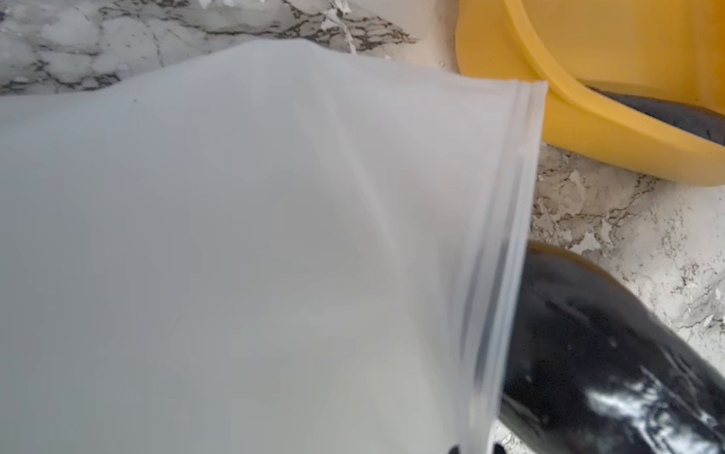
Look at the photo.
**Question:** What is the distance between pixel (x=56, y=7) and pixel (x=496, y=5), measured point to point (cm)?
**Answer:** 15.9 cm or so.

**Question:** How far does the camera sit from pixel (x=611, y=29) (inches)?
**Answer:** It's roughly 10.3 in from the lens.

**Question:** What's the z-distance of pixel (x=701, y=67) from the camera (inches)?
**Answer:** It's 11.1 in away.

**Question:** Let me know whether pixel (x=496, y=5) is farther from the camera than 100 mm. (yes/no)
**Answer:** yes

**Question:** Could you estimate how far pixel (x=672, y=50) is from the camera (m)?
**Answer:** It's about 0.277 m away.

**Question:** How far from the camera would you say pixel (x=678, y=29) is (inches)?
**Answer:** 11.1 in, roughly.

